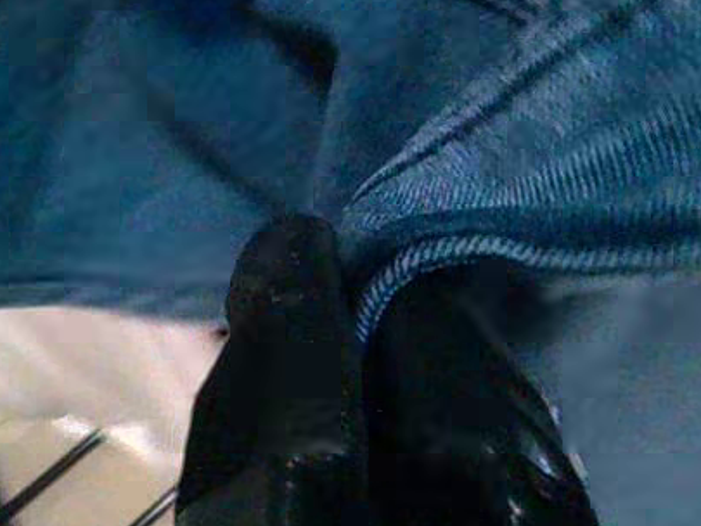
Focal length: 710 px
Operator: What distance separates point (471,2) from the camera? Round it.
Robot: 9 cm
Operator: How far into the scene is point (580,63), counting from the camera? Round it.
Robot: 8 cm
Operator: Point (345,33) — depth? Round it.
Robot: 9 cm
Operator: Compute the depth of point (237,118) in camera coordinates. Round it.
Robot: 11 cm
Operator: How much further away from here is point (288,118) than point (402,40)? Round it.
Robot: 2 cm
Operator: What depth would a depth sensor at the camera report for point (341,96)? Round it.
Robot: 10 cm
